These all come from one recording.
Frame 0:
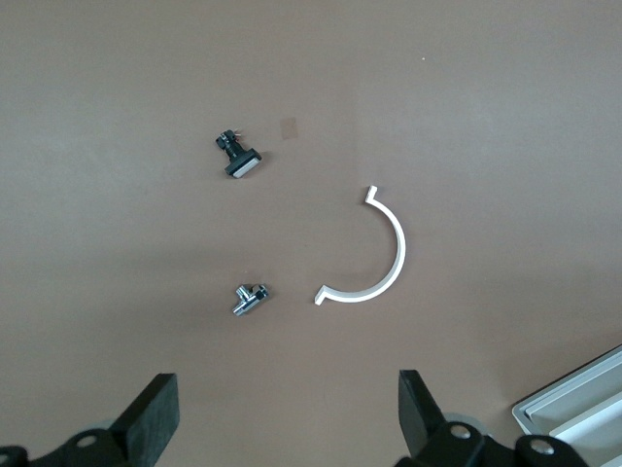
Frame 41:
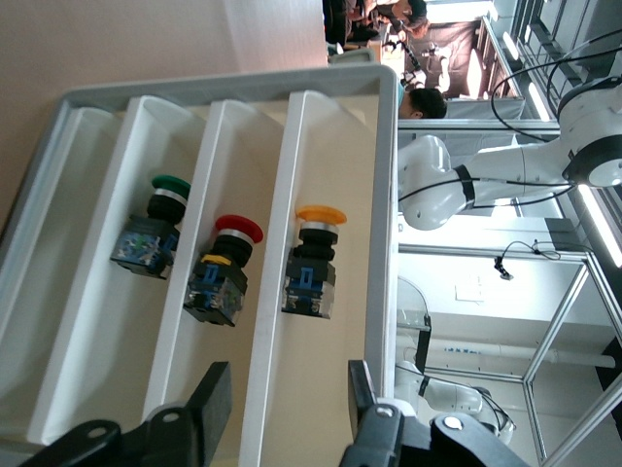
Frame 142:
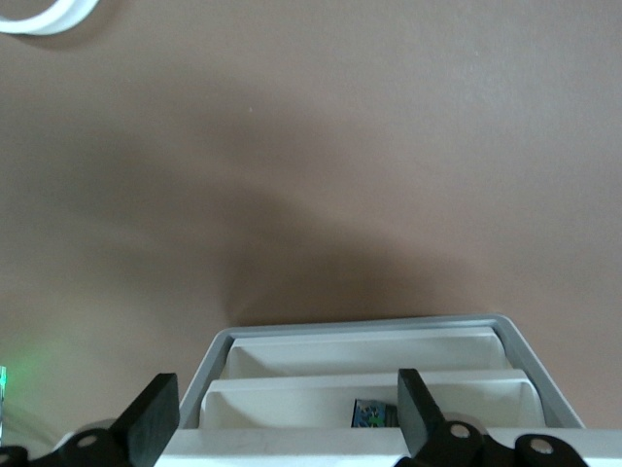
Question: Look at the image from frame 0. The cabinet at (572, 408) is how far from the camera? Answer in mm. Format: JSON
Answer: {"value_mm": 562}

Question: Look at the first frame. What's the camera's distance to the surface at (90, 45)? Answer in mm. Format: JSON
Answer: {"value_mm": 535}

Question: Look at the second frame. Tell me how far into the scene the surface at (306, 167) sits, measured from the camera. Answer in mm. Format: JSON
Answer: {"value_mm": 280}

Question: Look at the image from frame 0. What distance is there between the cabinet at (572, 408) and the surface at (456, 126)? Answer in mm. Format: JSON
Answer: {"value_mm": 456}

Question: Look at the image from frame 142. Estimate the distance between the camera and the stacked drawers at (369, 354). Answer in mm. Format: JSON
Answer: {"value_mm": 350}

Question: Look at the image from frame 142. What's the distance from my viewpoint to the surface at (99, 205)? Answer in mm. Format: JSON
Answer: {"value_mm": 352}

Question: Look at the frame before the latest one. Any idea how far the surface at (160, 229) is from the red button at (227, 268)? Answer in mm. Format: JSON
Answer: {"value_mm": 65}

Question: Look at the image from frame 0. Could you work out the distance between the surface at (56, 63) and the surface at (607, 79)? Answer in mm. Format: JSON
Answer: {"value_mm": 788}

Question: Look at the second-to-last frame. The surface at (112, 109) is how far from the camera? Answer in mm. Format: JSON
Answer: {"value_mm": 319}

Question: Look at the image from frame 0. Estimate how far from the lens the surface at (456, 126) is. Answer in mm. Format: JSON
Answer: {"value_mm": 543}

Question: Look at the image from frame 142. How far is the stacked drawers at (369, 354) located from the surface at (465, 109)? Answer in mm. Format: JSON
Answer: {"value_mm": 225}

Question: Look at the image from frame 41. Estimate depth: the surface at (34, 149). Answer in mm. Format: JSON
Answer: {"value_mm": 305}

